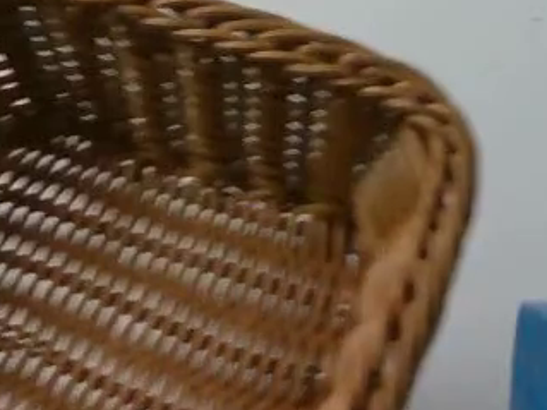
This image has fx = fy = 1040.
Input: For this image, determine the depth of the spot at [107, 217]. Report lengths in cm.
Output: Maybe 41.9 centimetres.
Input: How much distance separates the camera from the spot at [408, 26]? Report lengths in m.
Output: About 0.527 metres from the camera.
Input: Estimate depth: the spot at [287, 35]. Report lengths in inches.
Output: 13.3 inches, roughly.
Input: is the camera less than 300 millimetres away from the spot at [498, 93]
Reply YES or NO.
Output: NO
